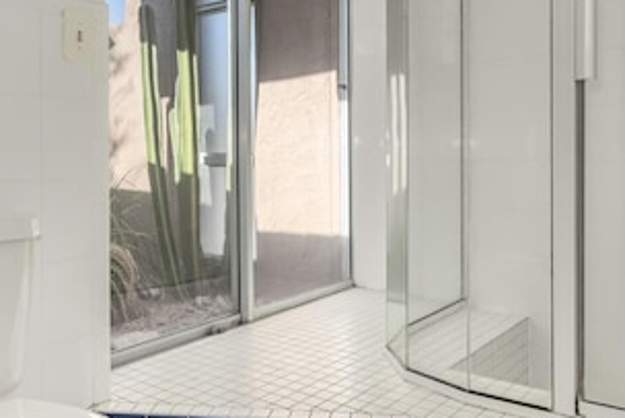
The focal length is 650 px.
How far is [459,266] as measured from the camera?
6.70ft

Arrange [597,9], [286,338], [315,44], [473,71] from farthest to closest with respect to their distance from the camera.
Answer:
[315,44], [286,338], [473,71], [597,9]

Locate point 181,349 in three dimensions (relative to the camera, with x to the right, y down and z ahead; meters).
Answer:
(-0.42, 0.44, 2.15)

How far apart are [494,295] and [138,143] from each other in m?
1.19

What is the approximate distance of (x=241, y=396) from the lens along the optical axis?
5.72ft

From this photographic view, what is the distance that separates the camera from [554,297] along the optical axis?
170cm

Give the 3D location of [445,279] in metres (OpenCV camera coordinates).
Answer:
(0.42, 0.21, 2.08)

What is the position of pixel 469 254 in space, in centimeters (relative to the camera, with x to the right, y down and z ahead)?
(48, 13, 201)

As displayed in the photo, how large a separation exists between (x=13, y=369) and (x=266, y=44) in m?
1.59

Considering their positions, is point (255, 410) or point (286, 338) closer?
point (255, 410)

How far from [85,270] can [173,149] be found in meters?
0.60

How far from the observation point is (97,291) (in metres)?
1.77

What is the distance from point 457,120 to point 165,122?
955 millimetres

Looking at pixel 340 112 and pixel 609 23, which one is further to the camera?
pixel 340 112

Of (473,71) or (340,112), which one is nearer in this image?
(473,71)

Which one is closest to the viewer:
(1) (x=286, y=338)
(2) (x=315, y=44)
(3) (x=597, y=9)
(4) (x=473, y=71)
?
(3) (x=597, y=9)

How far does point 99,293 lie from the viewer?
69.7 inches

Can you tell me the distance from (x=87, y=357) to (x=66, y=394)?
0.10 meters

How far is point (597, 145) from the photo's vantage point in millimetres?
1655

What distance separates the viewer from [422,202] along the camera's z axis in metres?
2.10

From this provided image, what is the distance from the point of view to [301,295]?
2760mm

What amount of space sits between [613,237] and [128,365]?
142cm

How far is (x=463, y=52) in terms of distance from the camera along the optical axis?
6.36 ft
